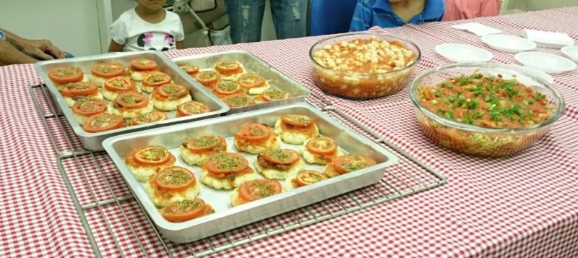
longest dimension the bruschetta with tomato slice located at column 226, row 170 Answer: 73 millimeters
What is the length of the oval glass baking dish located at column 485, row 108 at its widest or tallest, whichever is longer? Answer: 242 millimeters
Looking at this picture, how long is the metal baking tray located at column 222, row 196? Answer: 377 millimeters
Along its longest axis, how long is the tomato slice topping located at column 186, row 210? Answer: 68 millimeters
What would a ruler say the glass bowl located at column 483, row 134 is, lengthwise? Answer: 223 millimeters
